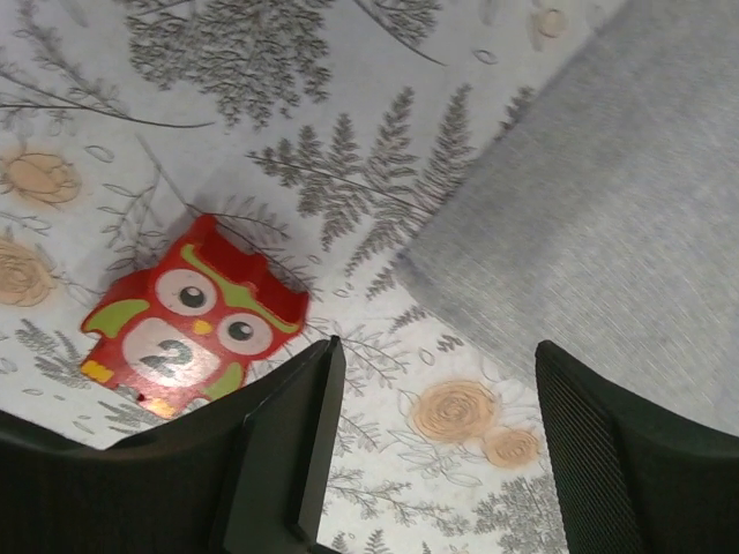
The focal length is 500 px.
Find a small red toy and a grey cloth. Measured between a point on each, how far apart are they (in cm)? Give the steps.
Small red toy: at (201, 314), depth ≈ 16.2 cm
Grey cloth: at (684, 227), depth ≈ 18.9 cm
Difference across the image ≈ 17.4 cm
Depth difference = 18.9 − 16.2 = 2.7 cm
Straight-line distance = √(difference across the image² + depth difference²) = √(17.4² + 2.7²) = 17.6 cm
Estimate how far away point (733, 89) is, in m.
0.163
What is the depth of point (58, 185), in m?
0.152
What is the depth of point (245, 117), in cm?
14.9
